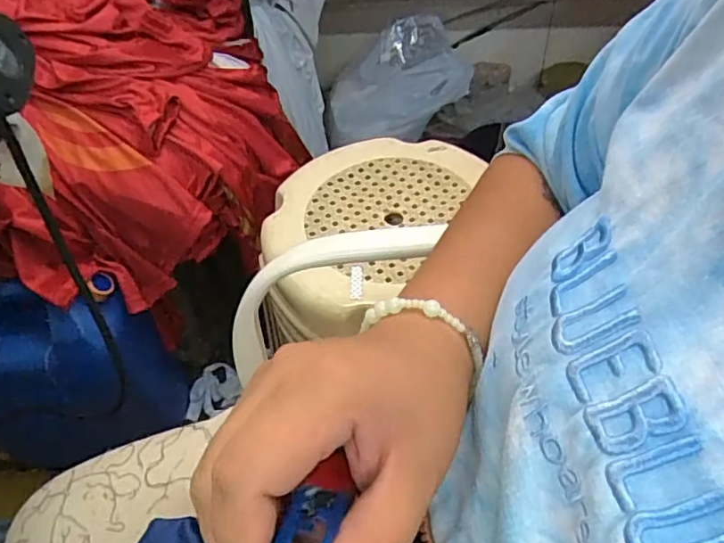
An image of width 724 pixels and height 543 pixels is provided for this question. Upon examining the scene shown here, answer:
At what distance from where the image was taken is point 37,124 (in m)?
0.780

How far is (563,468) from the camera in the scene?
0.186 meters

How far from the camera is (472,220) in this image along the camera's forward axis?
1.110 ft

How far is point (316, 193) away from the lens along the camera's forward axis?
73.7 cm

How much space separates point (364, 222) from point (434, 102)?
34.51 inches

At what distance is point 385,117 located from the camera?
147.0 cm

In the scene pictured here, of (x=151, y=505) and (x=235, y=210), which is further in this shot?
(x=235, y=210)

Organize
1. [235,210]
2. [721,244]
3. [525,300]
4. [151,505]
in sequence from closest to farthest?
[721,244]
[525,300]
[151,505]
[235,210]

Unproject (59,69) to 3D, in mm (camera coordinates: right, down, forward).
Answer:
(-403, -270, 780)

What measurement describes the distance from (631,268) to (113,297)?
0.770 meters

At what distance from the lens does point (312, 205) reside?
0.723 meters

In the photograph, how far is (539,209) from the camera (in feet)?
1.076

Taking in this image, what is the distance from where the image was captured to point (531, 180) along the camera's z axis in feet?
1.127

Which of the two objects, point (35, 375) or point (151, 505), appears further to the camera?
point (35, 375)

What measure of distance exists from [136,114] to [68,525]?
0.519 meters

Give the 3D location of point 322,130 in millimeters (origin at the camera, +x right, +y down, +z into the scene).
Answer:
(-94, -333, 1379)

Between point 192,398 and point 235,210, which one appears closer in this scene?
point 235,210

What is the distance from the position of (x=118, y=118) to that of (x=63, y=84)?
0.090m

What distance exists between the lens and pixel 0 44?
484 millimetres

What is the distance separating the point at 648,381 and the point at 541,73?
1.664 m

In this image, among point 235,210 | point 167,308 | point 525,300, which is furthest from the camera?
point 167,308

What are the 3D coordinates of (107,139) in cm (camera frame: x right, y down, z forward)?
(-34.1, -17.7, 78.6)

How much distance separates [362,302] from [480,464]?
39.6 centimetres
